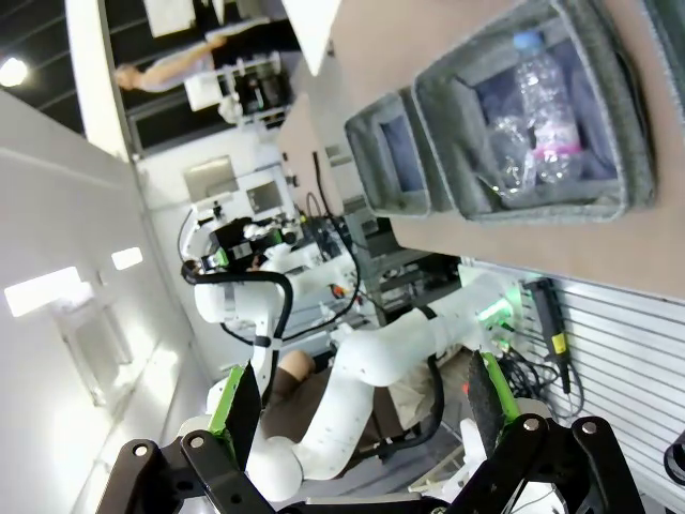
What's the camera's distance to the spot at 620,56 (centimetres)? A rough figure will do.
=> About 26 cm from the camera.
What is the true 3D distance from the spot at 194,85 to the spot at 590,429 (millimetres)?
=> The distance is about 5128 mm.
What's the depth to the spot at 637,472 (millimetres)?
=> Looks like 534 mm.
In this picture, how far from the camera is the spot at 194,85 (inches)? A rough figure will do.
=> 168 in from the camera.
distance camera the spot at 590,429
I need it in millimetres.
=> About 83 mm from the camera.
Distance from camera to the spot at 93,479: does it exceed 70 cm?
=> yes
